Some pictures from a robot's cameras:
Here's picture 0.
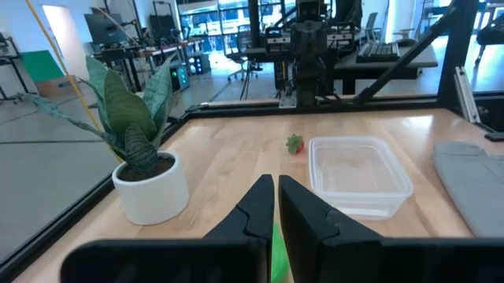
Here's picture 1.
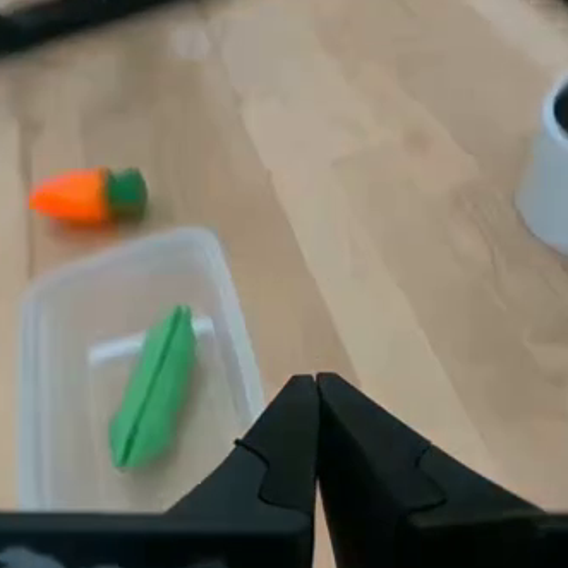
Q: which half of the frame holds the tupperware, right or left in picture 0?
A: Right
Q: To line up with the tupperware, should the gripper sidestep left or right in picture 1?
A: Left
